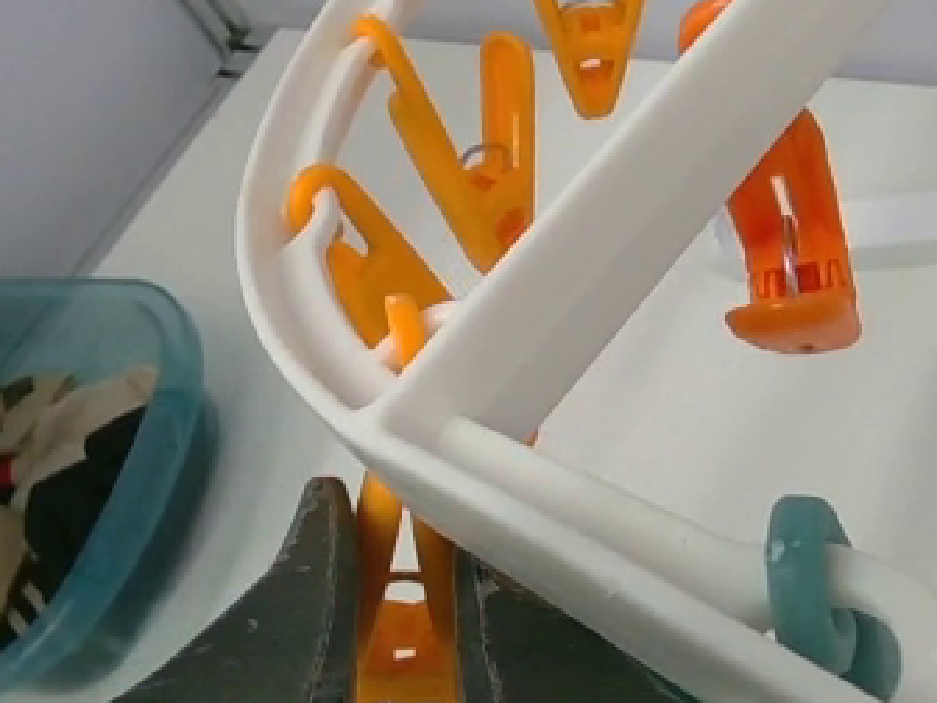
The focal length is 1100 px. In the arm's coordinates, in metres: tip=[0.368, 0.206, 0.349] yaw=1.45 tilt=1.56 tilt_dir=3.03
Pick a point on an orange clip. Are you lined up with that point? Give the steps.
Orange clip: pixel (592, 34)
Where the gripper would land if lowered vertically: (418, 506)
Error right in the picture ≈ 0.027 m
Error up in the picture ≈ 0.132 m
Picture right, in the arm's axes = (cos(yaw), sin(yaw)) = (cos(1.45), sin(1.45)) = (0.121, 0.993)
Picture up, in the arm's axes = (-sin(yaw), cos(yaw)) = (-0.993, 0.121)
Move = error right · picture right + error up · picture up = 0.027 · (0.121, 0.993) + 0.132 · (-0.993, 0.121) = (-0.128, 0.043) m
Goal = tip + move = (0.368, 0.206) + (-0.128, 0.043) = (0.240, 0.249) m
Length of the move = √((-0.128)² + 0.043²) = 0.135 m
Lined up (within 0.02 m)? 0.135 ≥ 0.02, so no
